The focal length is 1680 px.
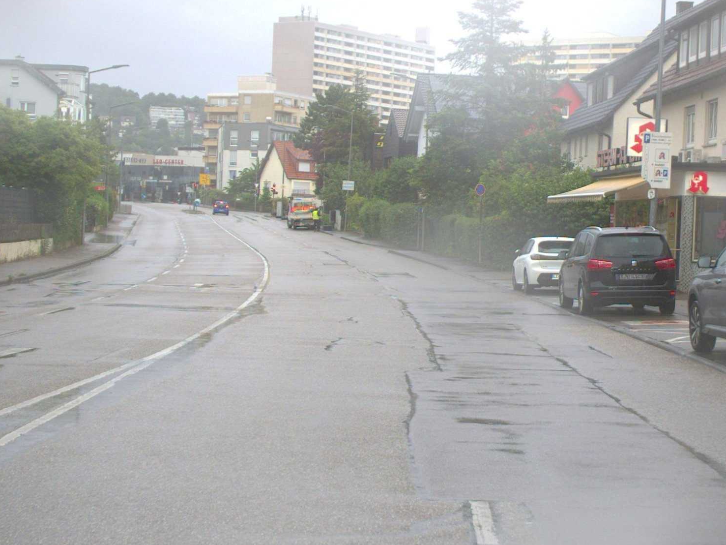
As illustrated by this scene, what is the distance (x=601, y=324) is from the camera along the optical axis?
95.3 feet

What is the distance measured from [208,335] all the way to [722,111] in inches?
1167

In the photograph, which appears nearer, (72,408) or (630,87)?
(72,408)

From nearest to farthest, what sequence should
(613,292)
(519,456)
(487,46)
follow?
(519,456), (613,292), (487,46)

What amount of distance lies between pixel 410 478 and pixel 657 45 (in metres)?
58.9

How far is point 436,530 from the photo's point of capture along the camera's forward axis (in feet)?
29.5

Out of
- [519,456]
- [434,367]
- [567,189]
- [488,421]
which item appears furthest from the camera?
[567,189]

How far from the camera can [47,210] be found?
222 feet

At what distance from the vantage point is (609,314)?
32.2m

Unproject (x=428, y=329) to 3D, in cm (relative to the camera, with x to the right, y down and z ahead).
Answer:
(105, 90, 2685)

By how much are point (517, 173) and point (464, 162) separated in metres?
4.03

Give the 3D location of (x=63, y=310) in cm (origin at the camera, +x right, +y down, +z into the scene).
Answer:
(-530, 67, 2998)

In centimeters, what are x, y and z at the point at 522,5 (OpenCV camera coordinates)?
(740, -1235, 7815)

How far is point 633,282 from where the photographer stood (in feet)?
106

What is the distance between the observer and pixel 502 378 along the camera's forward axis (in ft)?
61.4

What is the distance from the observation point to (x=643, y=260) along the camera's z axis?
106 feet

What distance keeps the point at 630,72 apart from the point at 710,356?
156 feet

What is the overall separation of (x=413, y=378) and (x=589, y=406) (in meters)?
3.44

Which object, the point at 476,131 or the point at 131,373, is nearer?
the point at 131,373

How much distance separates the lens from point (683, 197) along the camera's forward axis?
45.8 meters

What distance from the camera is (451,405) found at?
15.6 meters

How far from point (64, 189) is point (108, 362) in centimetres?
5030

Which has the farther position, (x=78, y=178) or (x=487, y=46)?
(x=487, y=46)
